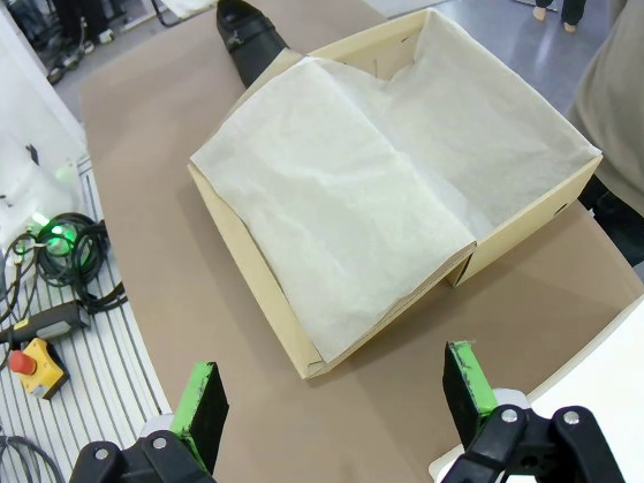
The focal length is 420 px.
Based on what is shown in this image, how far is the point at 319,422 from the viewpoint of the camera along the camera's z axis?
425 mm

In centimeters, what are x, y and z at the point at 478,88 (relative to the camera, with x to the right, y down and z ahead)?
(21.5, -21.3, 52.2)

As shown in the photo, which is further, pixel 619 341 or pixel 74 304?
pixel 74 304

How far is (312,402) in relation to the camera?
0.436 metres

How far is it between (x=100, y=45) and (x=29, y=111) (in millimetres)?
1379

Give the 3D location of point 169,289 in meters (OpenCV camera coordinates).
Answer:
(-0.199, 0.062, 0.518)

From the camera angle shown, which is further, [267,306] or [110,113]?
[110,113]

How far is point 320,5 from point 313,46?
0.148 meters

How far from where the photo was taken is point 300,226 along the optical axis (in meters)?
0.489

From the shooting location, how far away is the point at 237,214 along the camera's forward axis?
547 mm

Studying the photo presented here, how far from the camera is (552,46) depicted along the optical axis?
6.460 feet

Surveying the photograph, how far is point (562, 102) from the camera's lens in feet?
5.791

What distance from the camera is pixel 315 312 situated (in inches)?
18.29

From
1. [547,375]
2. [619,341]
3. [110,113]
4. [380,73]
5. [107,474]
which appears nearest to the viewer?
[107,474]

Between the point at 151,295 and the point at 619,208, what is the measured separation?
805mm

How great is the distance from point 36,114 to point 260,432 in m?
1.723

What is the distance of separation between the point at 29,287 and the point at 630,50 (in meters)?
1.136

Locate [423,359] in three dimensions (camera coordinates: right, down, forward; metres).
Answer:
(0.113, 0.131, 0.443)

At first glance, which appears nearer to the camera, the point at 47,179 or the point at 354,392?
the point at 354,392

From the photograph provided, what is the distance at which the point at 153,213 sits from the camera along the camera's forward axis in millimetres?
574

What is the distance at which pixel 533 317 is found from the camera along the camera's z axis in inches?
17.50

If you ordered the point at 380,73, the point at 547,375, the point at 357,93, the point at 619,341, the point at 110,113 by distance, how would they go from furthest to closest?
the point at 110,113, the point at 380,73, the point at 357,93, the point at 547,375, the point at 619,341

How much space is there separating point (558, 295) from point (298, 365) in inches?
12.66
